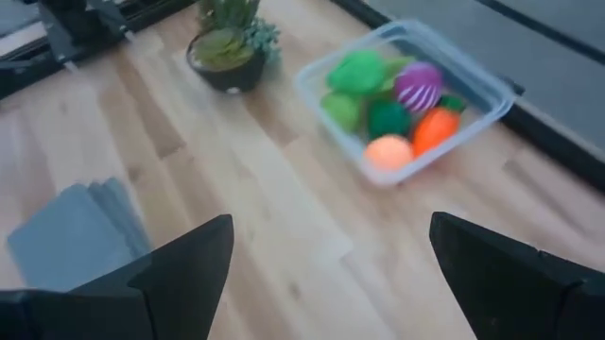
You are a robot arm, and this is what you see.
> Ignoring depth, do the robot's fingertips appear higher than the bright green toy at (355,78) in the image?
no
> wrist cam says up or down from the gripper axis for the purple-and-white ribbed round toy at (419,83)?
up
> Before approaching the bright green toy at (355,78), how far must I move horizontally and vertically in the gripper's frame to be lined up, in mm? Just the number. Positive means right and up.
[45, 33]
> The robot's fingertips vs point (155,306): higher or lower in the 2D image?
higher
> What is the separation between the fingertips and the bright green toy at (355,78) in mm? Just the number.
256
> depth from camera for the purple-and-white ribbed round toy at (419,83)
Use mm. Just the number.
315
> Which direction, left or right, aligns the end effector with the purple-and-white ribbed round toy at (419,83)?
right
